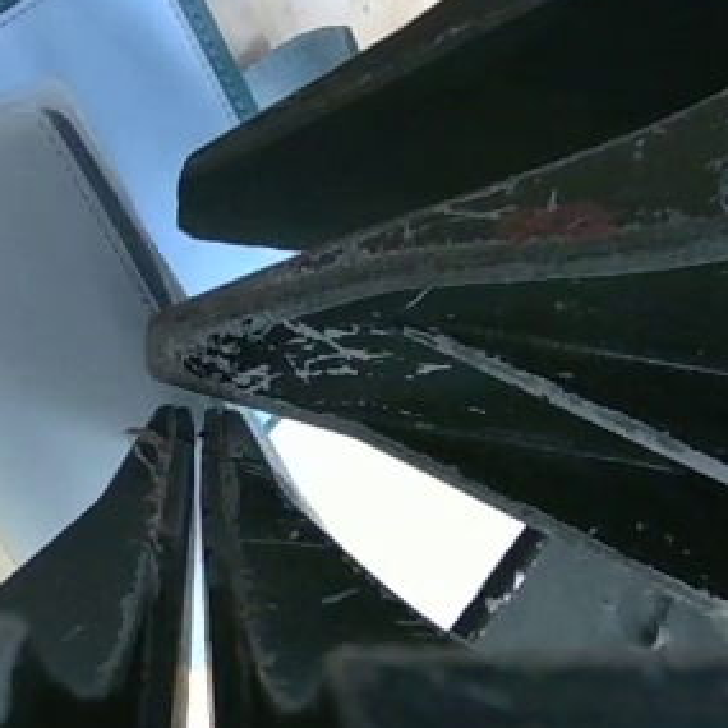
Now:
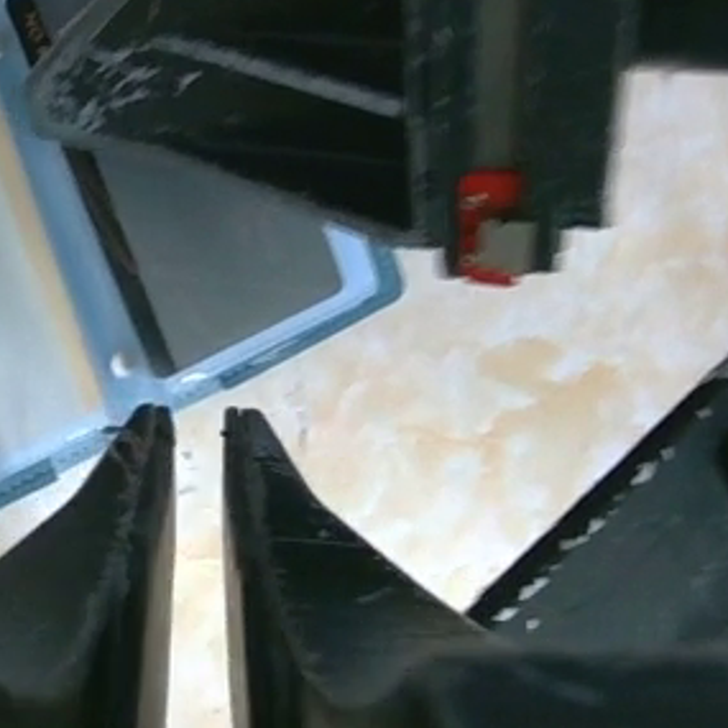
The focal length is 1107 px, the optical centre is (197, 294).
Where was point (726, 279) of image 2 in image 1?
hidden
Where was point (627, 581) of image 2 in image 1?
[546, 625]
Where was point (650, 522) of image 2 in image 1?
[567, 560]
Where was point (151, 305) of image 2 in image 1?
hidden
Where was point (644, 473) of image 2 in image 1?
hidden
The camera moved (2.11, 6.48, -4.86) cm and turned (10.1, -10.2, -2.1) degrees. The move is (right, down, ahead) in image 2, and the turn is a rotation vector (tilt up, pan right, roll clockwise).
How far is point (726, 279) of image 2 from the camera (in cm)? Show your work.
Match in image 1: hidden, so can't triangulate
Depth ≈ 34.0 cm
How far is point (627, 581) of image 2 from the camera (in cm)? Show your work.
Match in image 1: (546, 625)
Lens distortion: small
Without the rotation = (546, 625) rotated by (-10.1, 10.2, 2.1) degrees = (798, 909)
Shift in y = 909 − 581 = 328 px
Pixels from centre = 909 − 294 = 615 px
Depth = (focal length × move down − pixels from centre × move ahead) ÷ shift = (1107 × 6.48 − 615 × (-4.86)) ÷ 328 = (7173.36 − (-2988.9)) ÷ 328 = 10162.26 ÷ 328 = 31.0 cm
